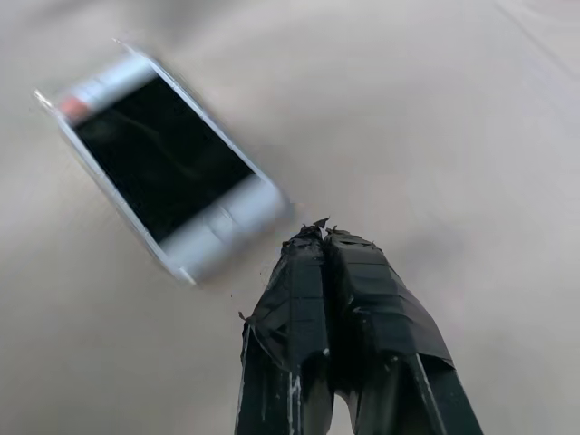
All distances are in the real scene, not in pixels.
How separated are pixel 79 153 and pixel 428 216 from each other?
16.4 centimetres

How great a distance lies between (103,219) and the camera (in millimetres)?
159

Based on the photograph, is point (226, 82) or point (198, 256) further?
point (226, 82)

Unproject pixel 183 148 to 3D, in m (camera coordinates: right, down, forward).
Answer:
(-0.048, -0.033, 0.170)

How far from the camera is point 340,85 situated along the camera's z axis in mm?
183

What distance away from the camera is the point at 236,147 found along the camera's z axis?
0.170 m

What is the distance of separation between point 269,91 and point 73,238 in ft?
0.379

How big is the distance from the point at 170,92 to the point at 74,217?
3.01 inches

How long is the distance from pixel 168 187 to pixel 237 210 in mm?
34

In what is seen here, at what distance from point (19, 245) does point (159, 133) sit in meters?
0.079

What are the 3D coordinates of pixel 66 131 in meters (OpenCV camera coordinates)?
(-0.108, -0.042, 0.174)

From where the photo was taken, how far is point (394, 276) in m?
0.071

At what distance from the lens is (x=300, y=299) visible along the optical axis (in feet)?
0.208

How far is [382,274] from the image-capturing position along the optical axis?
7.0 cm

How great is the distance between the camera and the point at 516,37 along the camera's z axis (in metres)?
0.195

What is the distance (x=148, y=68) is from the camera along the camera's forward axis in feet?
0.615

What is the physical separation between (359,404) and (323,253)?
0.031m

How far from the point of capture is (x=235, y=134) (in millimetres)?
172

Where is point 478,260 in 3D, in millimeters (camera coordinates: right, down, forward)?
(78, 17, 143)

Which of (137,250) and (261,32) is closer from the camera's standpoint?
(137,250)

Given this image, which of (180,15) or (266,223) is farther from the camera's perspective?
(180,15)
